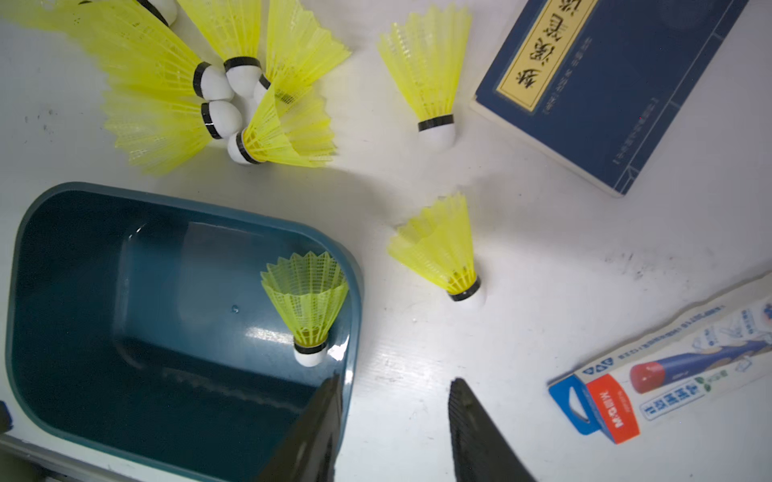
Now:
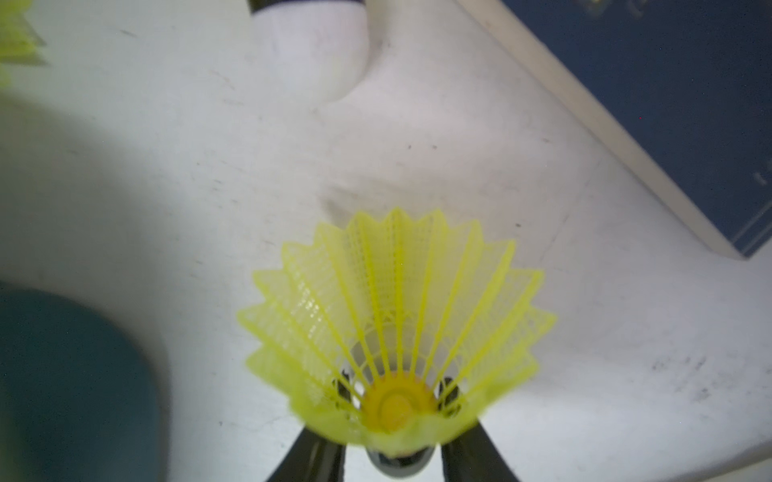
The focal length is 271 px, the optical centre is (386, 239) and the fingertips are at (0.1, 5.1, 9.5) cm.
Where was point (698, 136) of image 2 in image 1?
[585, 149]
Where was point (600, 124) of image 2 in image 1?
[547, 150]
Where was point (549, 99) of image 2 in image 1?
[523, 144]
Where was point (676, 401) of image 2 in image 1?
[625, 280]
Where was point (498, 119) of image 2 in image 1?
[504, 153]
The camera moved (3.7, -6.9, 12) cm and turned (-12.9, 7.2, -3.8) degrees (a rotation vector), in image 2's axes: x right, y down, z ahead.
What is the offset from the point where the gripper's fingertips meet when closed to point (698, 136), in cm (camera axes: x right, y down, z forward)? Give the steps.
In image 1: (585, 149)
Lens distortion: small
With the camera's turn undone = (585, 149) rotated by (12.9, -7.2, 3.8) degrees = (560, 99)
Disparity in x = 560 - 698 = -138 px
Pixels from centre = 560 - 386 = 174 px
Depth = (focal length * move right - pixels from centre * move ahead) / disparity = (271 * 3.7 - 174 * 12) / (-138) = (1002.7 - 2088) / (-138) = -1085.3 / (-138) = 7.9 cm
Right of the camera ~ 9.1 cm
Down from the camera ~ -2.8 cm
From the fingertips = (right, down, depth) - fingertips = (9.1, -2.8, 7.9) - (0.1, 5.1, 9.5) = (9.0, -7.9, -1.6) cm
If I closed now, would that point be between the fingertips? no
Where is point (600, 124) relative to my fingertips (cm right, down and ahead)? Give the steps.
In image 1: (547, 150)
Lens distortion: small
With the camera's turn undone = (547, 150) rotated by (12.9, -7.2, 3.8) degrees = (525, 95)
Disparity in x = 525 - 600 = -75 px
Pixels from centre = 525 - 386 = 139 px
Depth = (focal length * move right - pixels from centre * move ahead) / disparity = (271 * 3.7 - 139 * 12) / (-75) = (1002.7 - 1668) / (-75) = -665.3 / (-75) = 8.9 cm
Right of the camera ~ 7.1 cm
Down from the camera ~ -3.6 cm
From the fingertips = (right, down, depth) - fingertips = (7.1, -3.6, 8.9) - (0.1, 5.1, 9.5) = (7.0, -8.7, -0.6) cm
If I closed now, would that point be between the fingertips? no
